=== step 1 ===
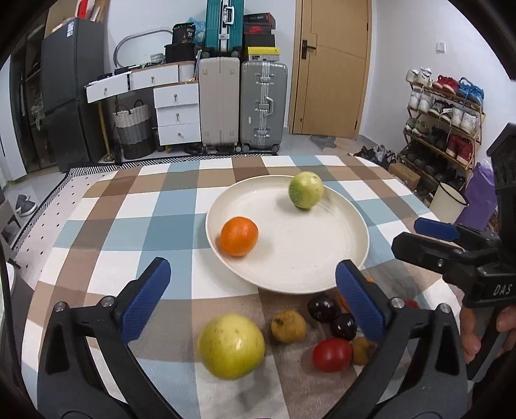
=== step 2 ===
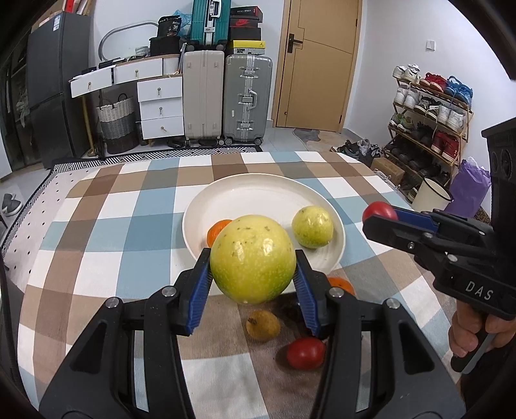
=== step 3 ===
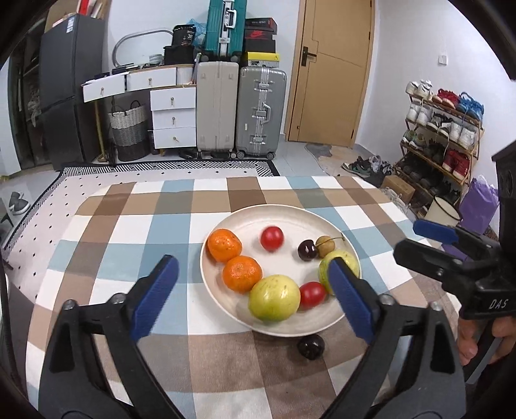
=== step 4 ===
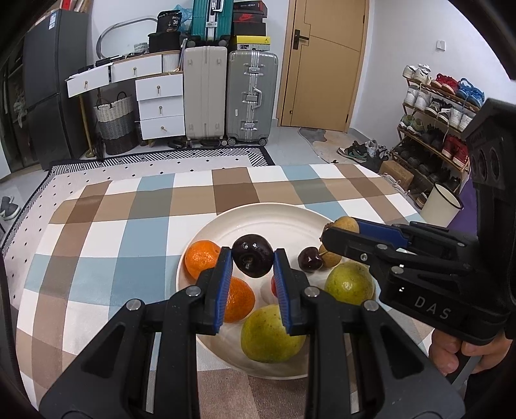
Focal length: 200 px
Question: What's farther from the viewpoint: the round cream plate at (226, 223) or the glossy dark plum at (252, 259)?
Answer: the round cream plate

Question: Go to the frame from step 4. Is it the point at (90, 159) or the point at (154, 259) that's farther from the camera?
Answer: the point at (90, 159)

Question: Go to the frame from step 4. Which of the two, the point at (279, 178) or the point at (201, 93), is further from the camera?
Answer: the point at (201, 93)

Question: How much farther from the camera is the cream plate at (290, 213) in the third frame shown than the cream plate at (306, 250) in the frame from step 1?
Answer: 93 mm

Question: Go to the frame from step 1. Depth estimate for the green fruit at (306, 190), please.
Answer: 300 mm

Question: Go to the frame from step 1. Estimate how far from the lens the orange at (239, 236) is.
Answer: 232 mm

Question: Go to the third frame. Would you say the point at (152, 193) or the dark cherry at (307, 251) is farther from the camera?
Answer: the point at (152, 193)

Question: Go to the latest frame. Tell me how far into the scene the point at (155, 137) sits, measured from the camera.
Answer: 1683 mm

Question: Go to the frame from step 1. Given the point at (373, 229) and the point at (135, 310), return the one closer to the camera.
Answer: the point at (135, 310)

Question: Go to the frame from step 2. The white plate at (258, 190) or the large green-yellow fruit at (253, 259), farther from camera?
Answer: the white plate

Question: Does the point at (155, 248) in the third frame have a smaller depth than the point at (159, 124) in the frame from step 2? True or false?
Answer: true

